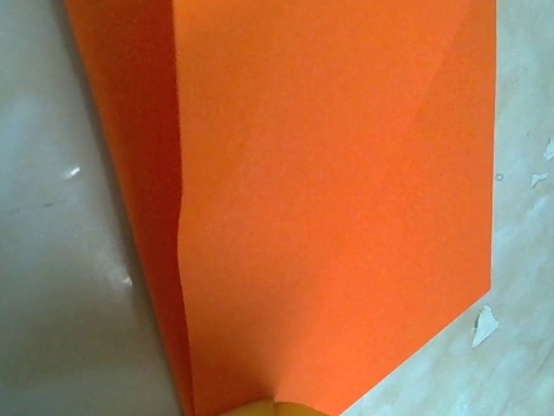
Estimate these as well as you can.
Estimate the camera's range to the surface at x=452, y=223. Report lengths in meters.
0.119 meters
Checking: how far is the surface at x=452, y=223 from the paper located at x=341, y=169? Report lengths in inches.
1.8 inches
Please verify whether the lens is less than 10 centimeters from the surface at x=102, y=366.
yes
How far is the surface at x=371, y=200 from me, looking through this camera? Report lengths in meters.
0.095 meters
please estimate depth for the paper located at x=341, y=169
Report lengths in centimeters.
8.7 centimeters
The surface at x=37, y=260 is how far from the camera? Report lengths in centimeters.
6.0 centimeters
